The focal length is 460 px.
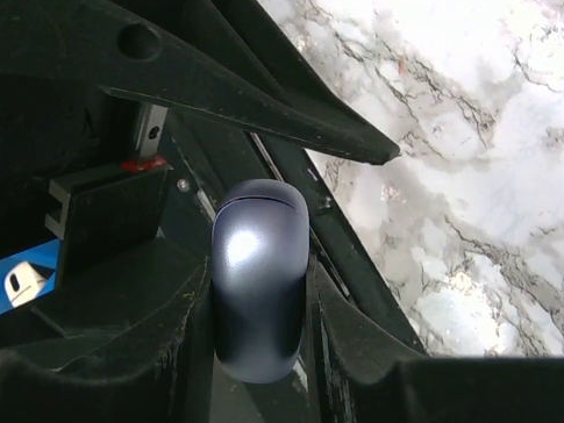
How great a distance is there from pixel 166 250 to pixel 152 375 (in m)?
0.142

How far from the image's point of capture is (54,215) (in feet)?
0.519

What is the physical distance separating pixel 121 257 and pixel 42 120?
3.01 inches

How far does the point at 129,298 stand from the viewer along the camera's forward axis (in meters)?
0.169

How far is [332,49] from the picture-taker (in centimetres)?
32.7

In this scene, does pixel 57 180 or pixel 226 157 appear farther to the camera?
pixel 226 157

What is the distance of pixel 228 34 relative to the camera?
13.4 cm

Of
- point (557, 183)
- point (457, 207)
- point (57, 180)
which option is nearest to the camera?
point (57, 180)

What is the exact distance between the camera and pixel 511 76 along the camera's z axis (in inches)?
10.84

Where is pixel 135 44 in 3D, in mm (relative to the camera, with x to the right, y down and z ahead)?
(-34, -39, 105)

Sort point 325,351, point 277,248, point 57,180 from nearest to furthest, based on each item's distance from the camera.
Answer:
point 325,351, point 277,248, point 57,180

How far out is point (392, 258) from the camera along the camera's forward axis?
0.323m

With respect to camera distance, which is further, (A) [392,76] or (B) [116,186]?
(A) [392,76]

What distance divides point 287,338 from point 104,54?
0.278ft

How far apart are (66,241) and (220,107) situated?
8.3cm

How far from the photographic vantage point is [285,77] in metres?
0.147

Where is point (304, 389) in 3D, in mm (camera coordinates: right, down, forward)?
(18, 143, 366)

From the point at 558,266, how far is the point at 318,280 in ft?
0.724

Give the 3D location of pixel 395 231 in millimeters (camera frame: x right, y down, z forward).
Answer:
(80, 14, 320)

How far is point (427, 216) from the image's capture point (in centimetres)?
30.9

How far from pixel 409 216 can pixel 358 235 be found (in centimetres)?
4.0

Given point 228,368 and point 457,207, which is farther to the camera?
point 457,207

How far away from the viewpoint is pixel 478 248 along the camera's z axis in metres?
0.295
